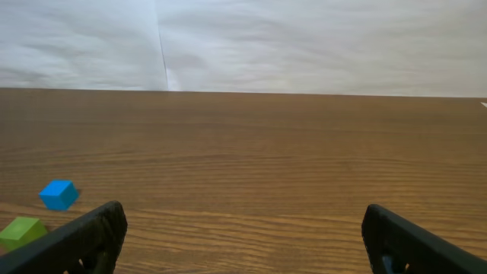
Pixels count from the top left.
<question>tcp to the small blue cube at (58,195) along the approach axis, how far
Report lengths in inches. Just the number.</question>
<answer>6.3</answer>
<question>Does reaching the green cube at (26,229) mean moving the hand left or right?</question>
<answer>left</answer>
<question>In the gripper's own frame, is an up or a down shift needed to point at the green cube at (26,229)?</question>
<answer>down</answer>
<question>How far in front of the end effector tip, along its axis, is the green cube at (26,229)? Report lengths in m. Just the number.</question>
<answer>0.107</answer>
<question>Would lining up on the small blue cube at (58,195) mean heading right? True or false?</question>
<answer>False.</answer>
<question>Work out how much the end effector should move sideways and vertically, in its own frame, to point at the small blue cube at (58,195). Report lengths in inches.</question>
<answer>9.1 left; 5.2 down</answer>
